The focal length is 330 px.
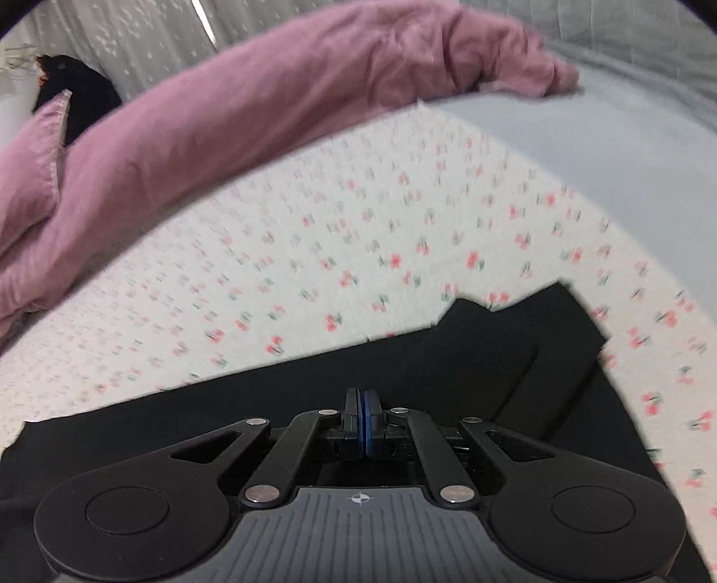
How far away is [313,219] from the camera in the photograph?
311 mm

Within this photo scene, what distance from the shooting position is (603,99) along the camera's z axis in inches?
14.77

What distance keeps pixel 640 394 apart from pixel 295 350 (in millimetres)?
204

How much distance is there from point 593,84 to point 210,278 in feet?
2.47

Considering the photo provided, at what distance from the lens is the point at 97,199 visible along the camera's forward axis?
39.3 centimetres

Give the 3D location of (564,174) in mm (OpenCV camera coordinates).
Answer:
(194, -135, 257)

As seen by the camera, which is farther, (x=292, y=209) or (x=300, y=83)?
(x=300, y=83)

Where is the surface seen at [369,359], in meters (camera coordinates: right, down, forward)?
(0.004, 0.024, 0.182)

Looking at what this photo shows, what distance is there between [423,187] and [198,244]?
0.26 m

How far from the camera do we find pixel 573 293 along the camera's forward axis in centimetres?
17.1

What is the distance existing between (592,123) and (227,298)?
0.49m

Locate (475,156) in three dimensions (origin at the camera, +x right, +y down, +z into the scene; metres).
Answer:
(0.119, -0.167, 0.311)

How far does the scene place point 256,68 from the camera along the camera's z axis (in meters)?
0.41

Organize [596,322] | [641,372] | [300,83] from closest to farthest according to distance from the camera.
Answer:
[641,372] < [596,322] < [300,83]

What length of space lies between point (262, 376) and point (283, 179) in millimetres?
304

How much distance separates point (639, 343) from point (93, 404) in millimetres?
422

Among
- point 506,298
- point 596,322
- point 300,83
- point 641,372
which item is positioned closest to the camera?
point 641,372

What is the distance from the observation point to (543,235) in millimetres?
214

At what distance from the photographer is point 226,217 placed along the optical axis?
1.249 ft

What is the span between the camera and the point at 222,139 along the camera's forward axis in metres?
0.43

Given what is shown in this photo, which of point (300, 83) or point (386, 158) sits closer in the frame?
point (386, 158)

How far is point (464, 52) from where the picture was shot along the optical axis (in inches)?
16.60

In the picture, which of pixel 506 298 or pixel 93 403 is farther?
pixel 93 403
